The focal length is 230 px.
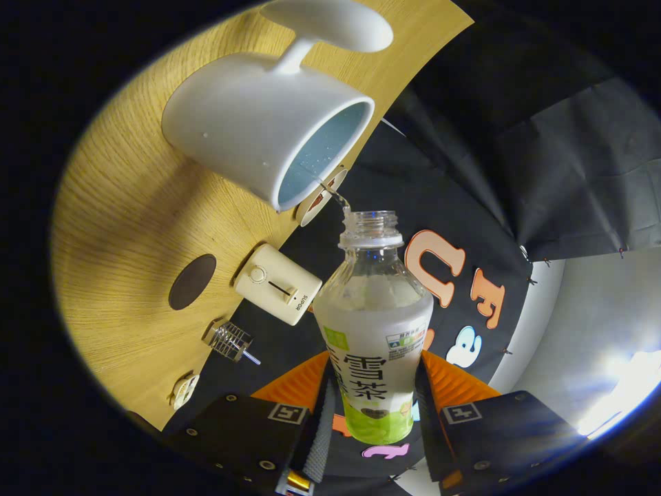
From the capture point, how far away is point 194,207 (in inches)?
6.87

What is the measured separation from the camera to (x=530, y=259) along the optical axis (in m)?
1.098

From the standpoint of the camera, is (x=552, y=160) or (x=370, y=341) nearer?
(x=370, y=341)

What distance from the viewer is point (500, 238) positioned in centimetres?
99.7

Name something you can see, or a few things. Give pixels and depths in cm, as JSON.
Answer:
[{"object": "cup", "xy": [261, 131], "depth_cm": 7.3}, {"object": "bottle", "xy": [373, 310], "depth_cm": 8.4}]

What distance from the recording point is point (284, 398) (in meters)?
0.082

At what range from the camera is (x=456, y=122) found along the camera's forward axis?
2.216 ft

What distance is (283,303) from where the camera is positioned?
0.402m

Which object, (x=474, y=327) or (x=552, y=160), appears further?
(x=474, y=327)

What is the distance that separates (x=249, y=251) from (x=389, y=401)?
1.232ft

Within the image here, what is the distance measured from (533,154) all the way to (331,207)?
2.891ft

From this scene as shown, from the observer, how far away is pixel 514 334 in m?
1.029

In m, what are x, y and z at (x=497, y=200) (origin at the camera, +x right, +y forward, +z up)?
(0.835, 0.902, 0.295)

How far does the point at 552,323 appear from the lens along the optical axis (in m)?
1.364

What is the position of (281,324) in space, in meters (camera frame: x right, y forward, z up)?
(-0.152, 0.624, -0.252)

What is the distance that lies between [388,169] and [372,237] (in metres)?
0.884

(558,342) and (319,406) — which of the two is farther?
(558,342)

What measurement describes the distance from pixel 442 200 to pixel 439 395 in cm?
100.8
